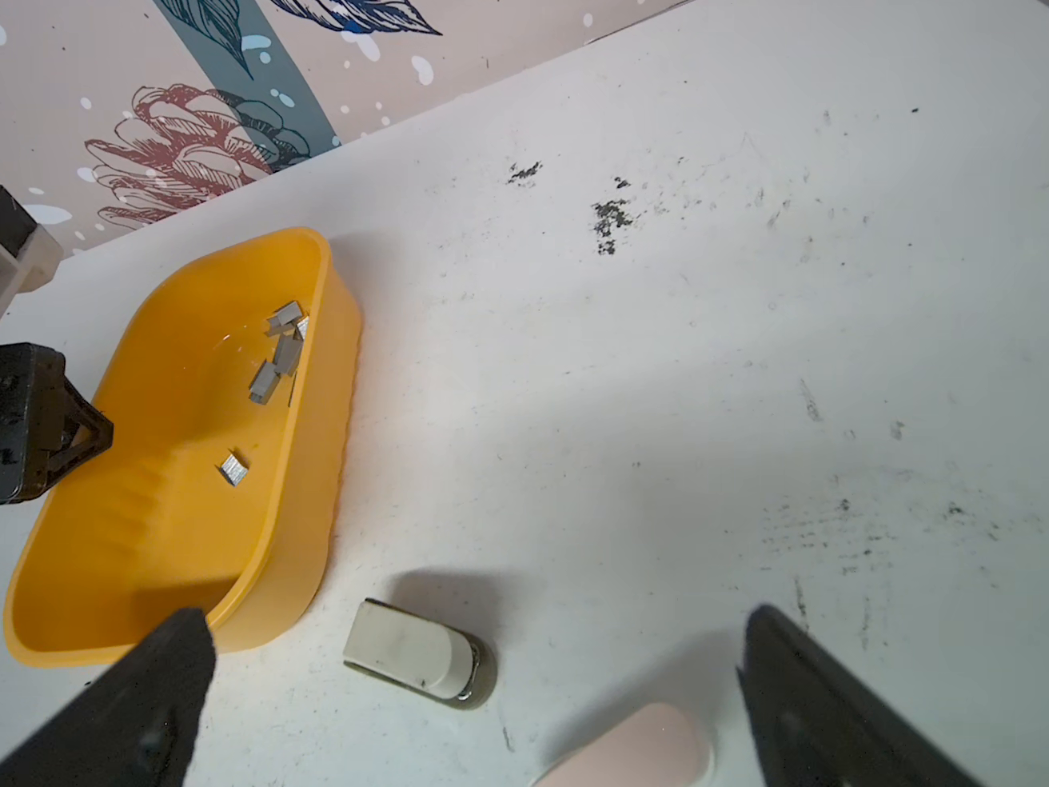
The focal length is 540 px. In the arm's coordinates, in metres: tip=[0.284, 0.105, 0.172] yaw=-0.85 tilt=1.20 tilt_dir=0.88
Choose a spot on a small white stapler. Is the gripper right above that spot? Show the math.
Small white stapler: pixel (416, 651)
Going straight down, the gripper lands at: (610, 717)
Error right in the picture ≈ -0.073 m
Error up in the picture ≈ 0.023 m
Picture right, in the arm's axes = (cos(yaw), sin(yaw)) = (cos(-0.85), sin(-0.85)) = (0.660, -0.751)
Picture up, in the arm's axes = (-sin(yaw), cos(yaw)) = (0.751, 0.660)
Move = error right * picture right + error up * picture up = -0.073 * (0.660, -0.751) + 0.023 * (0.751, 0.660) = (-0.031, 0.070) m
Target = tip + move = (0.284, 0.105) + (-0.031, 0.070) = (0.253, 0.175) m
Length of the move = sqrt((-0.031)^2 + 0.070^2) = 0.077 m
Lined up (within 0.02 m)? 0.077 >= 0.02, so no
